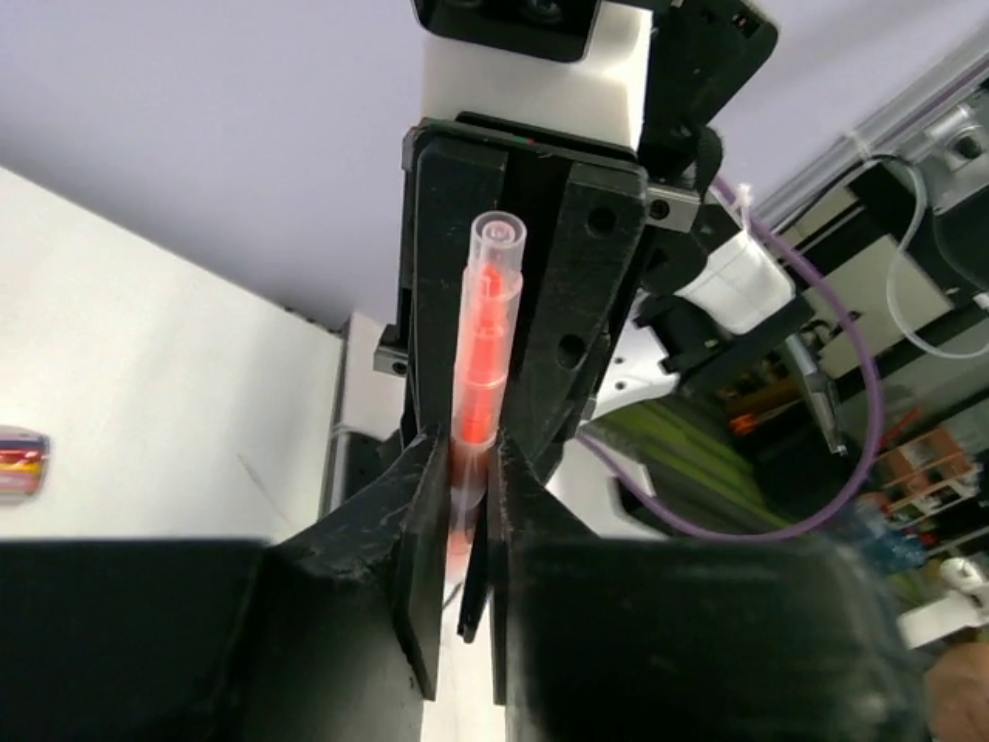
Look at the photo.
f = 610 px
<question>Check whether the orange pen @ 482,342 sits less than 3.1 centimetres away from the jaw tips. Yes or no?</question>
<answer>No.</answer>
